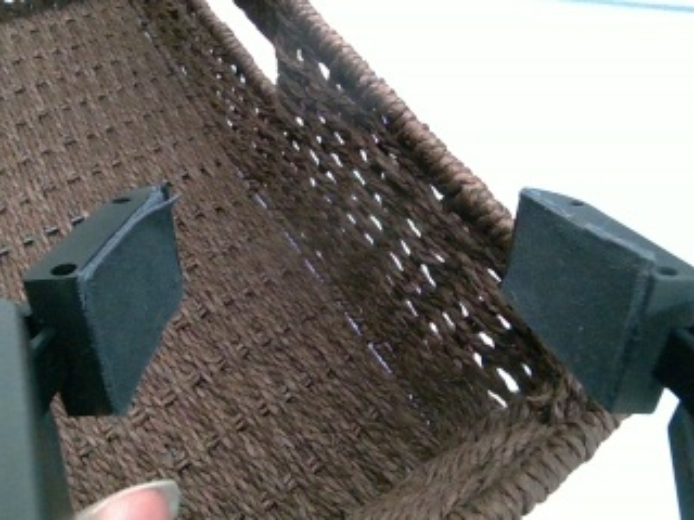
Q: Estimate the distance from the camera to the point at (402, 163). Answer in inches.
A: 5.7 inches
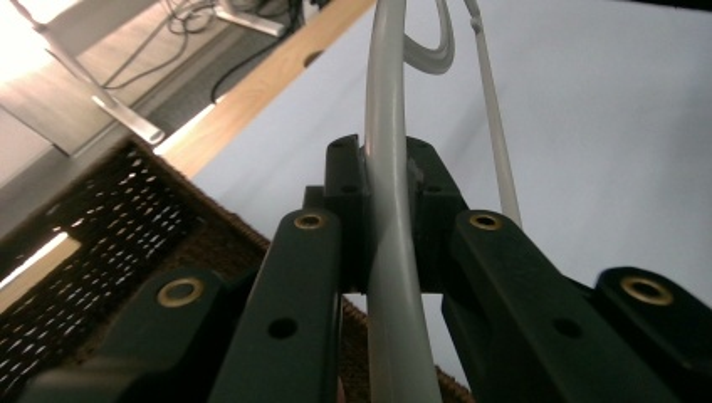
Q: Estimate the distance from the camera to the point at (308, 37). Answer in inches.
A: 23.1 inches
